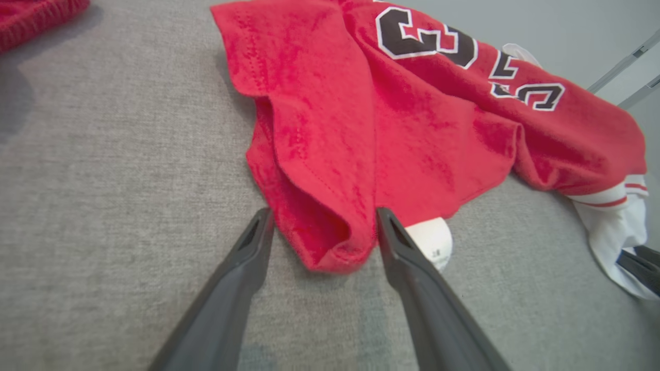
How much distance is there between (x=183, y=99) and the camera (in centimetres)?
11.4

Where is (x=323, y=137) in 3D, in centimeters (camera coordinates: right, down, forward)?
(-0.2, -1.8, 10.9)

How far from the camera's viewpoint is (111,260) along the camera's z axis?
76mm

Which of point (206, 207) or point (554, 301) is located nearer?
point (206, 207)

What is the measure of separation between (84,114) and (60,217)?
4.3cm

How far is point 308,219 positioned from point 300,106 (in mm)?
51

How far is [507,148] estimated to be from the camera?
0.529ft

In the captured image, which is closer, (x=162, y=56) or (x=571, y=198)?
(x=162, y=56)

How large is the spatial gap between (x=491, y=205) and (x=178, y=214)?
0.16m

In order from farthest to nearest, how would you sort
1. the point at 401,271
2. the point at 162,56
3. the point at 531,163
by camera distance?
the point at 531,163 → the point at 162,56 → the point at 401,271

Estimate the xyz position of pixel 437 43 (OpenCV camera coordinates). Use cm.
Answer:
(7.5, -9.4, 17.1)

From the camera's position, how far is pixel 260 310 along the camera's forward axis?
8.4 cm

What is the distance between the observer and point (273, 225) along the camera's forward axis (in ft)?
0.31

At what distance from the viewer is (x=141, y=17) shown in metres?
0.13

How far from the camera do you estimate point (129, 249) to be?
80 mm

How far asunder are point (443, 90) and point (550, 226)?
0.12 m

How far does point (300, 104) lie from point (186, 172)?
0.06 metres

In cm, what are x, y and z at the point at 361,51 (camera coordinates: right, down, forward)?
(1.9, -7.3, 14.4)

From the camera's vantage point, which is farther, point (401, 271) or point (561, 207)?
point (561, 207)

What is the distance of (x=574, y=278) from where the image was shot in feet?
0.48

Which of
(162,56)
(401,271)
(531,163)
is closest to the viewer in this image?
(401,271)

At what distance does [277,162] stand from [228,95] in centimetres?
4.8

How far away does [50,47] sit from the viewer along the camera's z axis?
104mm
